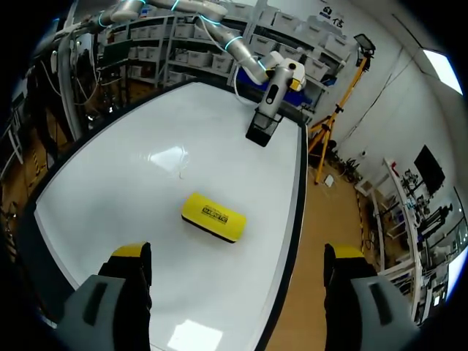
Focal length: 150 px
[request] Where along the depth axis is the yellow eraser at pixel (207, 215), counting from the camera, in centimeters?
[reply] 25.2
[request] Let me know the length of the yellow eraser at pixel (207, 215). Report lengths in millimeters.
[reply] 110
